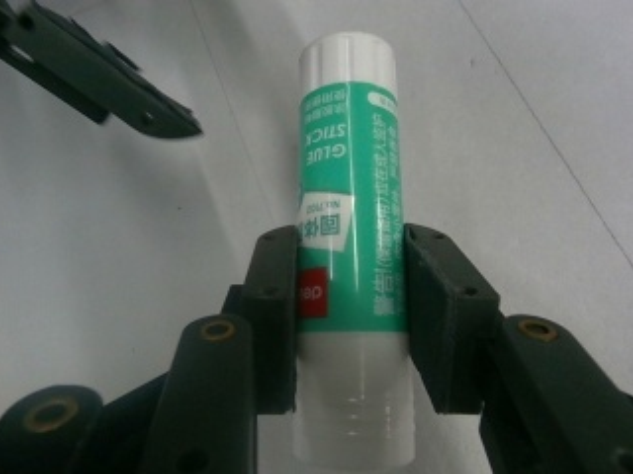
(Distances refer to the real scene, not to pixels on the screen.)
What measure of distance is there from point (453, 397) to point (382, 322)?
0.02m

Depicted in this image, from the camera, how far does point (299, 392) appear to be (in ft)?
0.25

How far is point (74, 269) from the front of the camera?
145 mm

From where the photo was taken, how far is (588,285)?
12.3cm

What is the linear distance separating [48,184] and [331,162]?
0.12 meters

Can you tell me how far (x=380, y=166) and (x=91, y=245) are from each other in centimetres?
11.1

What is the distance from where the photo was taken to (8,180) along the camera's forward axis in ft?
0.52

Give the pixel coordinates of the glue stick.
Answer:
[349, 198]

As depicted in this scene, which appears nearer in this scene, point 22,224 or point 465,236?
point 465,236

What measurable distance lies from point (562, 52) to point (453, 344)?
124 mm

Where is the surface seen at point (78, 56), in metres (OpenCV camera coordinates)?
(-0.049, -0.037, 0.088)

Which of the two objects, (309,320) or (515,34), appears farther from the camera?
(515,34)

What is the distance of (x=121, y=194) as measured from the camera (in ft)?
0.49

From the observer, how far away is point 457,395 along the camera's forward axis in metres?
0.07

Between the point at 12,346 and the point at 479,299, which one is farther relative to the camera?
the point at 12,346

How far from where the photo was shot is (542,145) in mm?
136

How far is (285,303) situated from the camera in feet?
0.22

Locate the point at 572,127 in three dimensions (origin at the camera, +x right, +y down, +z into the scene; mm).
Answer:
(81, -35, 136)
